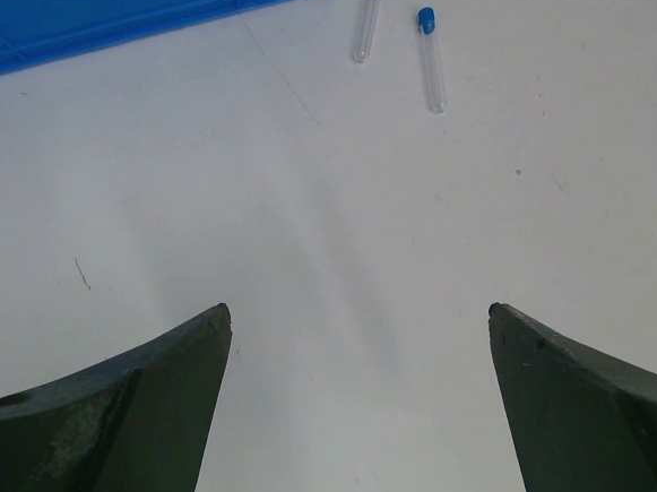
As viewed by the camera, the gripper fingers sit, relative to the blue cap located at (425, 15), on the left.
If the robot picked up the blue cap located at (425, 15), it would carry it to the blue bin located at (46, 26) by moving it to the left in the frame.
